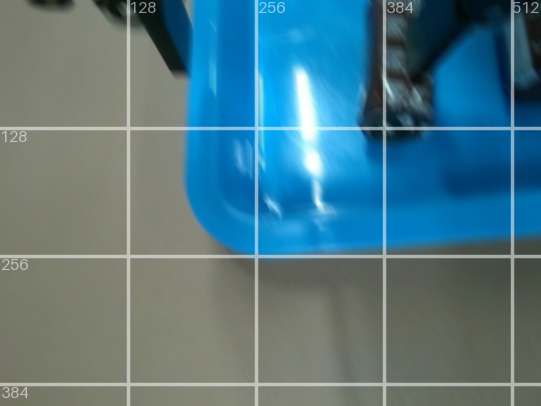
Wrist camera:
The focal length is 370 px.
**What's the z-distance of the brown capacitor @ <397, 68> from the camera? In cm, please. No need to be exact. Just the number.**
14

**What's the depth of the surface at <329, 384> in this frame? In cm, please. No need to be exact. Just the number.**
14

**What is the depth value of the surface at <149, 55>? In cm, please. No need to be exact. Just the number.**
22

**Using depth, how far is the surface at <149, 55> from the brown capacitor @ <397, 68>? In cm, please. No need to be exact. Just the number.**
15

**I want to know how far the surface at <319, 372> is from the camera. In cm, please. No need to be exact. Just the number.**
15

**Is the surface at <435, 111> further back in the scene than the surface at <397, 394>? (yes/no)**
yes

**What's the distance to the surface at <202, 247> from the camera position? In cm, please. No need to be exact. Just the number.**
17

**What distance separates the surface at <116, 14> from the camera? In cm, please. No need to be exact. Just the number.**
10

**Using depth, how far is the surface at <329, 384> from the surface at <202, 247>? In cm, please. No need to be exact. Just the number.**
8

